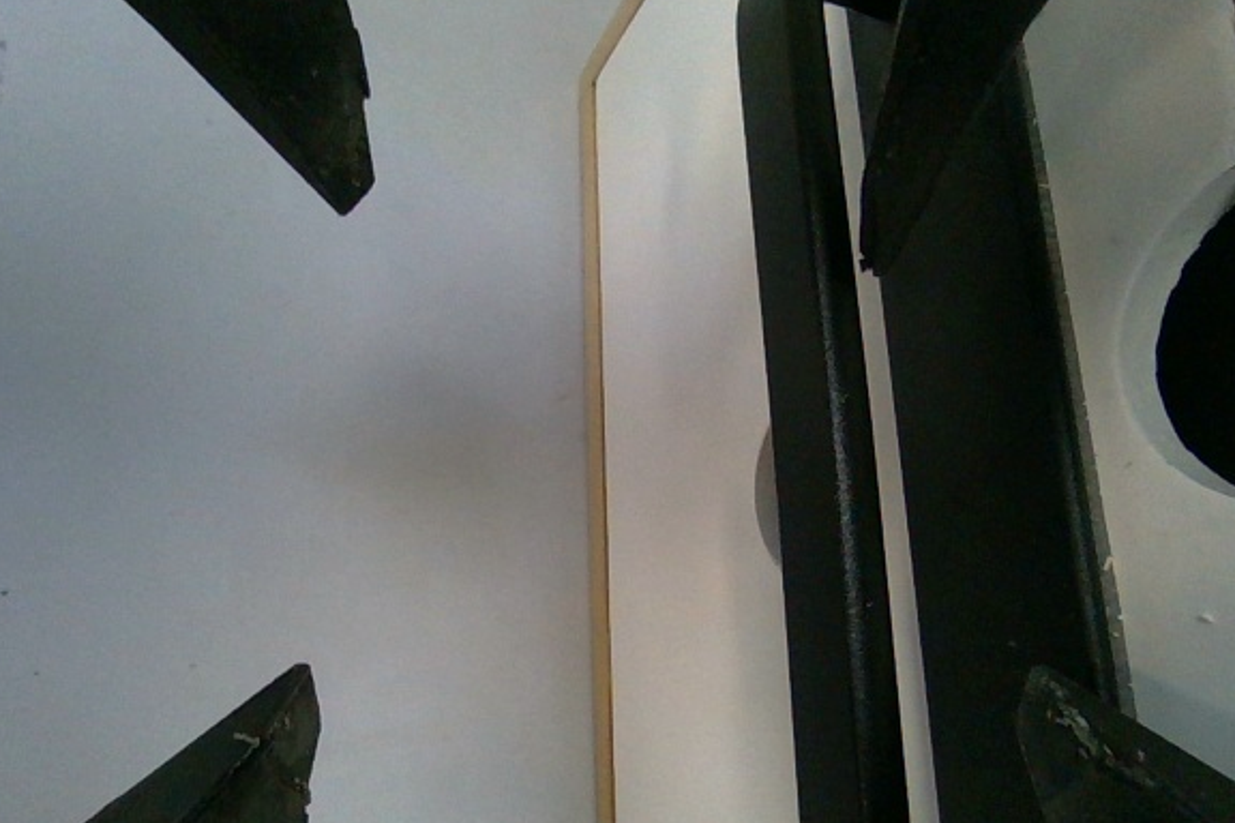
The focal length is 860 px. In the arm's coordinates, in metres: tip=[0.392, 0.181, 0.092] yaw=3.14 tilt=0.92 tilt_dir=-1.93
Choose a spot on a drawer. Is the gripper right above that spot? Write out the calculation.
Drawer: pixel (1182, 573)
Spot straight below the gripper: (374, 732)
Error right in the picture ~ 0.051 m
Error up in the picture ~ 0.013 m
Picture right, in the arm's axes = (cos(yaw), sin(yaw)) = (cos(3.14), sin(3.14)) = (-1.000, 0.002)
Picture up, in the arm's axes = (-sin(yaw), cos(yaw)) = (-0.002, -1.000)
Move = error right * picture right + error up * picture up = 0.051 * (-1.000, 0.002) + 0.013 * (-0.002, -1.000) = (-0.051, -0.013) m
Target = tip + move = (0.392, 0.181) + (-0.051, -0.013) = (0.341, 0.168) m
Distance to move = sqrt((-0.051)**2 + (-0.013)**2) = 0.053 m
Lined up (within 0.02 m)? 0.053 >= 0.02, so no
